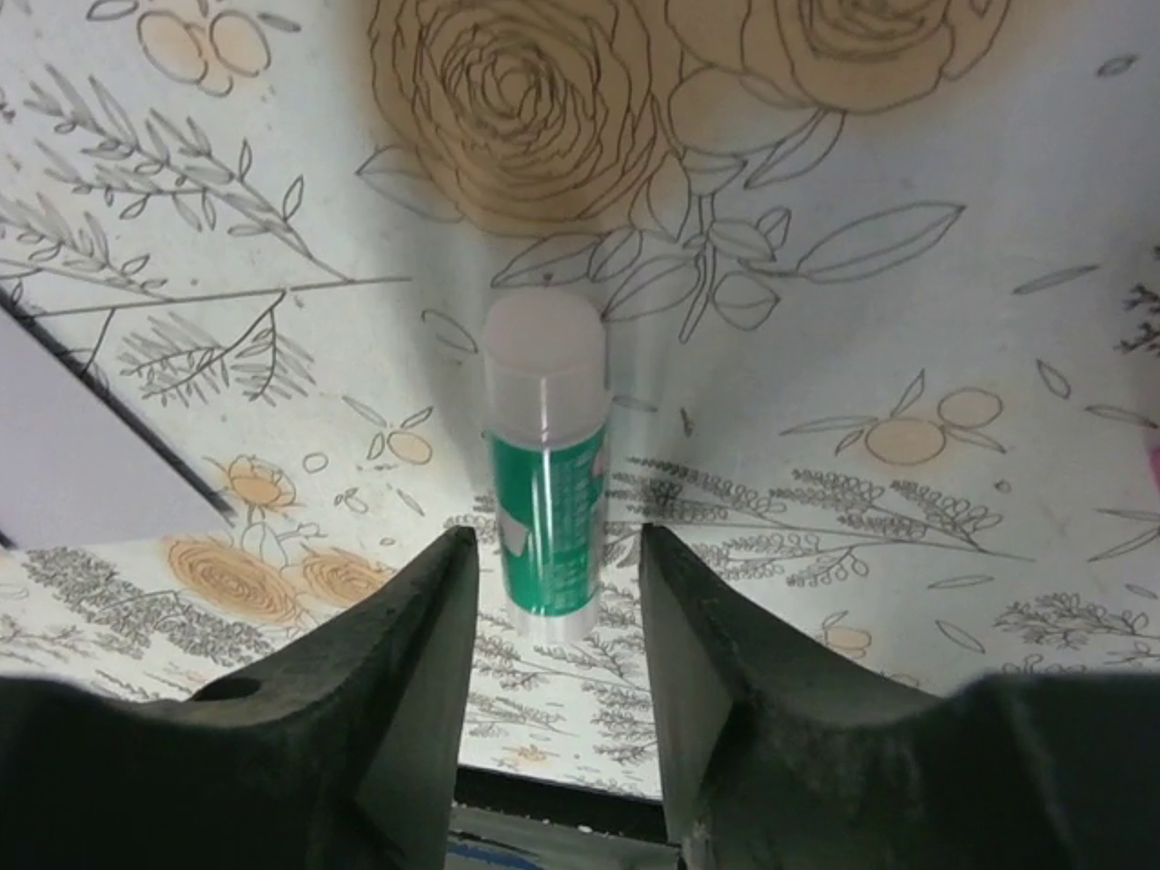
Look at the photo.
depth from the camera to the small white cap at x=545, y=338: 11.6 centimeters
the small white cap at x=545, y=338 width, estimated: 1.8 centimeters
